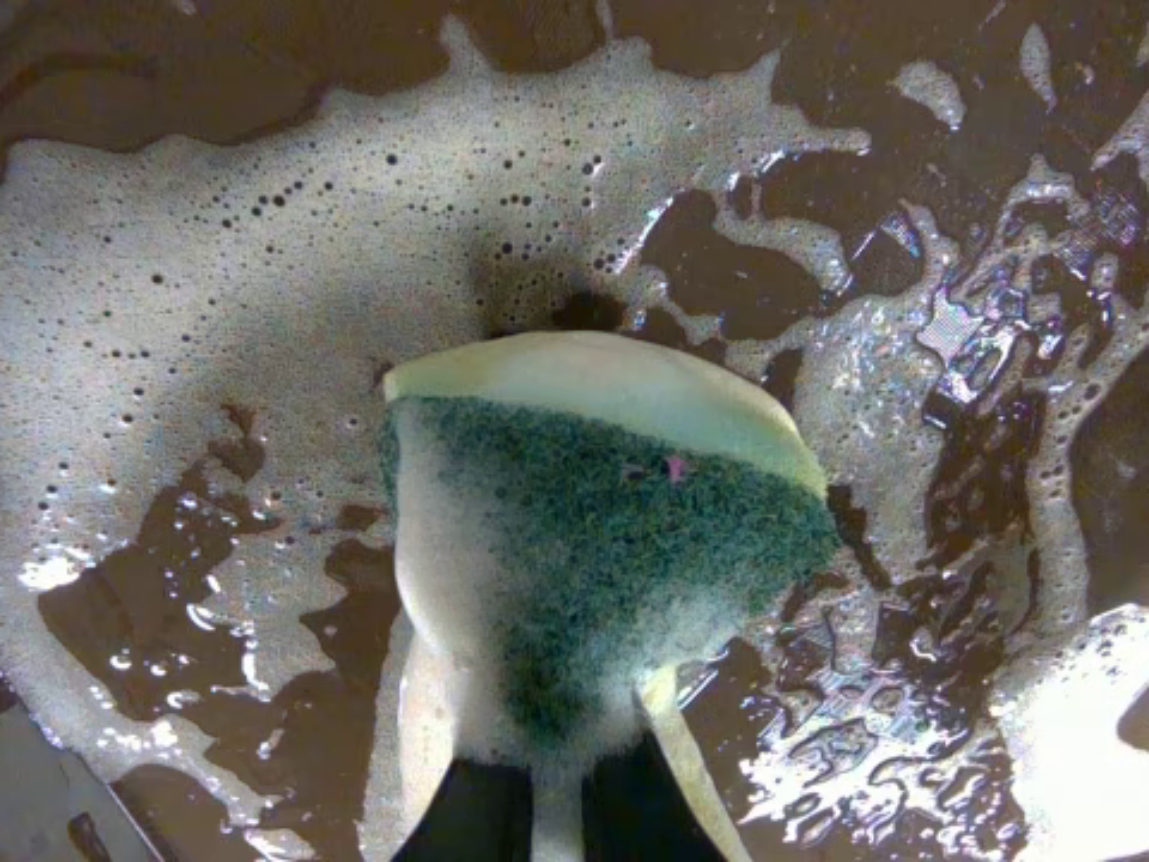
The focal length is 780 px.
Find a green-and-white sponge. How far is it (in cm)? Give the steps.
Pixel: (604, 470)
Endpoints: (574, 334), (640, 680)
Size in the image = √((640 - 574)² + (680 - 334)²) = 352 px
Physical size ≈ 3.9 cm
Distance = focal length × physical size / size in the image = 780 × 3.9 / 352 = 8.6 cm
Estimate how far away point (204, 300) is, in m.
0.10
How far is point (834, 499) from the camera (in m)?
0.13
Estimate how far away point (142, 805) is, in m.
0.13
